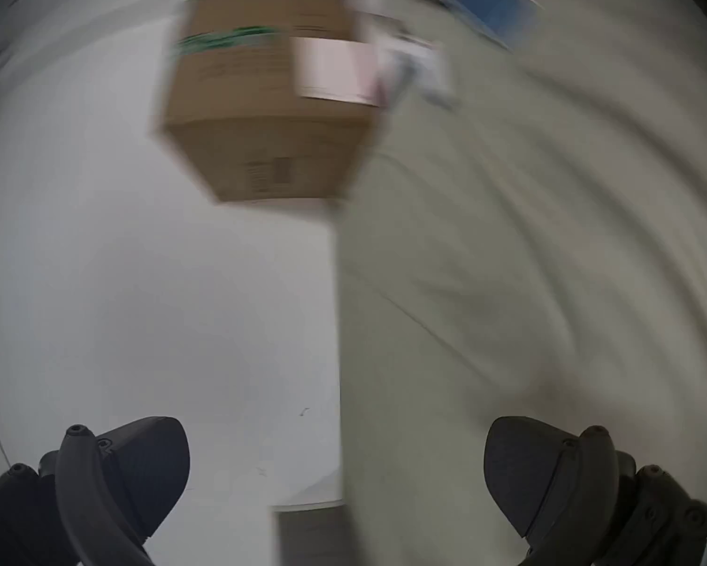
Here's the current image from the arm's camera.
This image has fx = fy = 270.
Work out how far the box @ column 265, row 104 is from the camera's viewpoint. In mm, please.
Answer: 461 millimeters
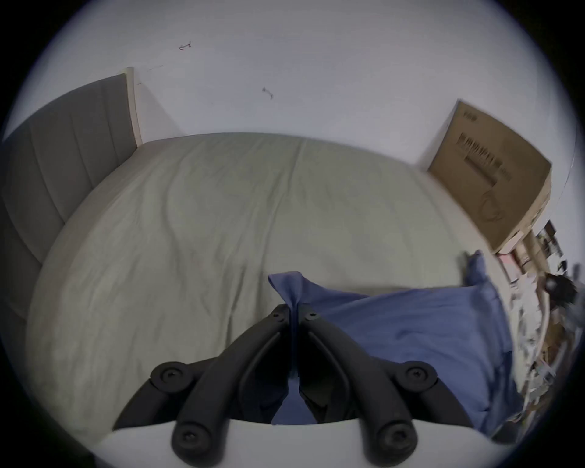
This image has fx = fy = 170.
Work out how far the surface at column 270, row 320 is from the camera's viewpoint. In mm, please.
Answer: 85 millimeters
